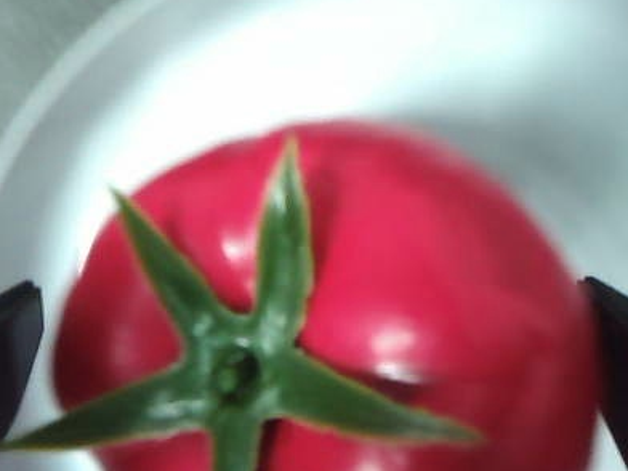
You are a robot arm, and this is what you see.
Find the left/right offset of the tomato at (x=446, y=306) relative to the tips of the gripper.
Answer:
0.015 meters to the right
